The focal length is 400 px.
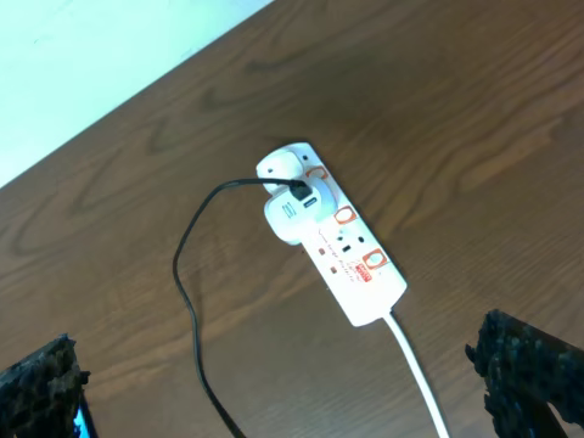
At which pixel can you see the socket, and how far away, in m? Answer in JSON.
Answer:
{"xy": [359, 260], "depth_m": 0.395}

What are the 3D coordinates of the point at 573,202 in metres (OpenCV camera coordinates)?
(0.268, -0.016, 0.394)

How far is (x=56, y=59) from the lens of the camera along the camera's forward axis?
442mm

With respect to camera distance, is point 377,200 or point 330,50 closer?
point 377,200

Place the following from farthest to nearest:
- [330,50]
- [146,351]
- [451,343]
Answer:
[330,50] → [146,351] → [451,343]

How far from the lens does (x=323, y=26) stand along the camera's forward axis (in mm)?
506

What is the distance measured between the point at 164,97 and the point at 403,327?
0.419m

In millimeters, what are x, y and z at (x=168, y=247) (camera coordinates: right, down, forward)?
(-151, 35, 473)

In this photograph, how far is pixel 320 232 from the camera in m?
0.409

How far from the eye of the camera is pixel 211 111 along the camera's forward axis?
51.0 cm

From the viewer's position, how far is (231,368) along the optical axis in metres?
0.420

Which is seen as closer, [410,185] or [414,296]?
[414,296]

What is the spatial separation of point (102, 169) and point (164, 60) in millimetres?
172

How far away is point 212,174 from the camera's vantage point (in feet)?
1.593

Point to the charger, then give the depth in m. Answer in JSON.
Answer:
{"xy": [291, 219], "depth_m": 0.387}

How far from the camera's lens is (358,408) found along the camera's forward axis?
38.6cm

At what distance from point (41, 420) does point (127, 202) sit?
458 millimetres

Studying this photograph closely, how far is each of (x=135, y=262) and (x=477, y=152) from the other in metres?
0.410

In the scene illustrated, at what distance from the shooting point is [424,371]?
0.382 meters
